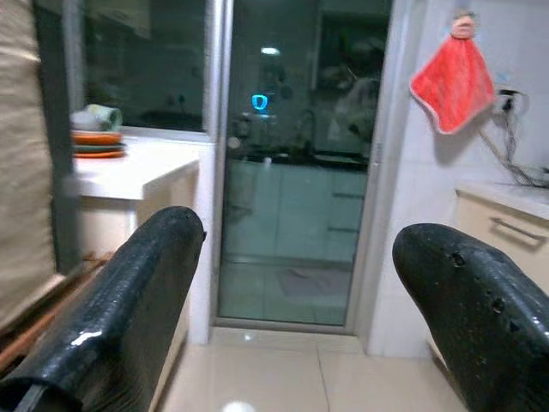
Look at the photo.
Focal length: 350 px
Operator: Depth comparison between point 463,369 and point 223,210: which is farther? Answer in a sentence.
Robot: It would be point 223,210.
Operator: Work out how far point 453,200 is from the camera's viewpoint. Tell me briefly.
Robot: Roughly 111.0 cm from the viewpoint.
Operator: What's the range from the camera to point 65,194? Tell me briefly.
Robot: Around 53.7 cm.
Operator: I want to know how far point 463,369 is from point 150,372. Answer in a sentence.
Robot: My estimate is 6.3 cm.
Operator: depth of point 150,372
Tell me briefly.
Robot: Estimated at 6.8 cm.
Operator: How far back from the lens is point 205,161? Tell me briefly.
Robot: About 115.0 cm.
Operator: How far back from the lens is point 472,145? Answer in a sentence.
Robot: That's 106.8 cm.
